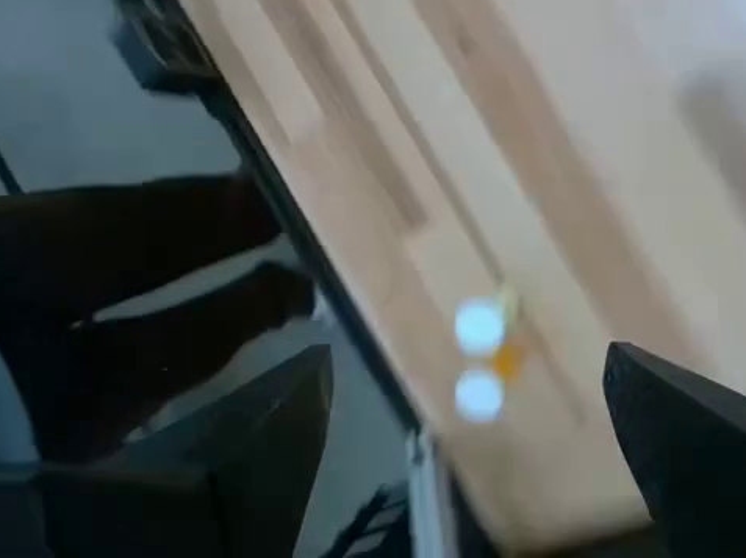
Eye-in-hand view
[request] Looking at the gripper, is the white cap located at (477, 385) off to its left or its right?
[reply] Right.
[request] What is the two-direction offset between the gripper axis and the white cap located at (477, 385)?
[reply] Right by 0.018 metres / down by 0.091 metres.
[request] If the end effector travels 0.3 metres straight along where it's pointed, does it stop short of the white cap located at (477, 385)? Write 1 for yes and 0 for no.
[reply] 0
